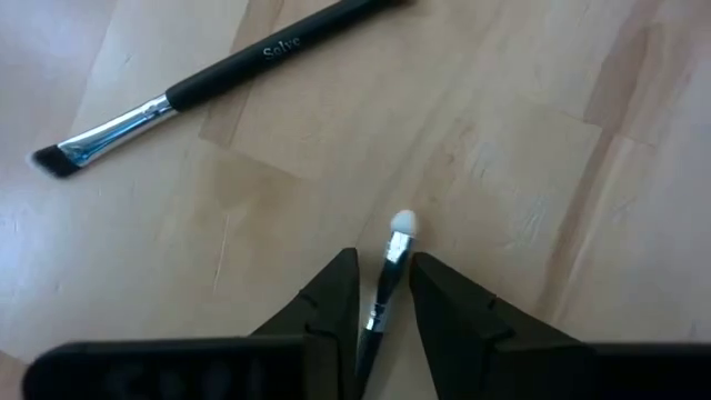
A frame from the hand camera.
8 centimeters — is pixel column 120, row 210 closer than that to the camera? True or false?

False.

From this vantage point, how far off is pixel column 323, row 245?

10.7 centimeters.

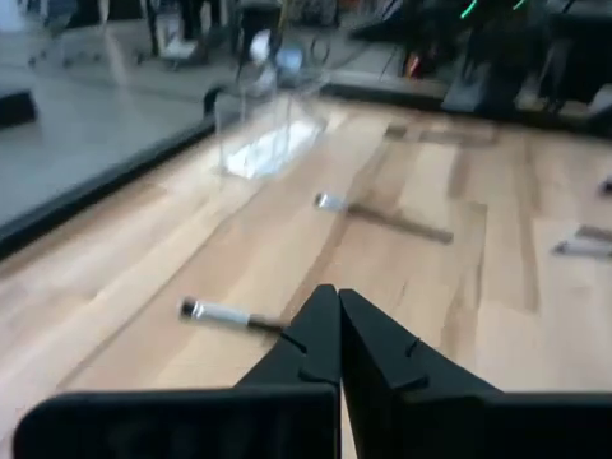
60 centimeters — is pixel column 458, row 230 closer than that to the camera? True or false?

True.

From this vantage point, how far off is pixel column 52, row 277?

27.2 centimeters.

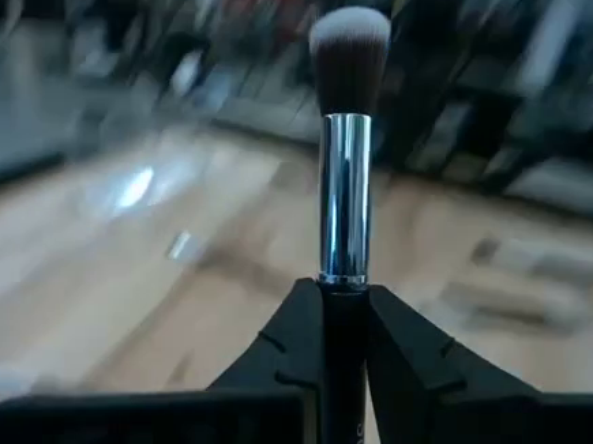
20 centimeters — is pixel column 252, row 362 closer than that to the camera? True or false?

True.

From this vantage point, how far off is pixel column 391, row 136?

66.5 centimeters.

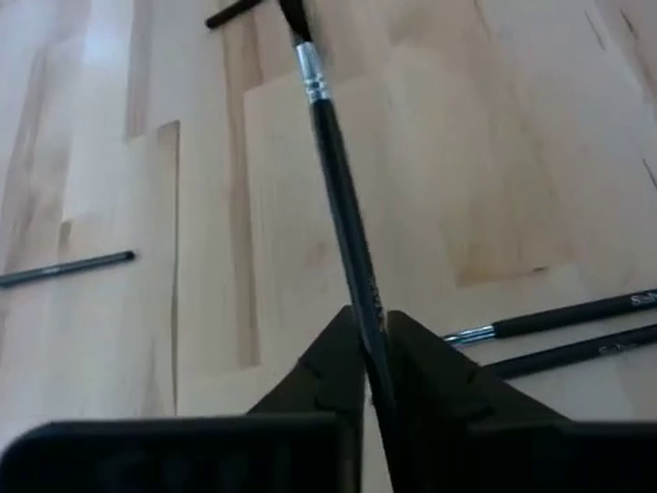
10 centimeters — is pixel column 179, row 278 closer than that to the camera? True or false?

False.

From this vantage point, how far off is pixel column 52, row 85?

33.3 centimeters.

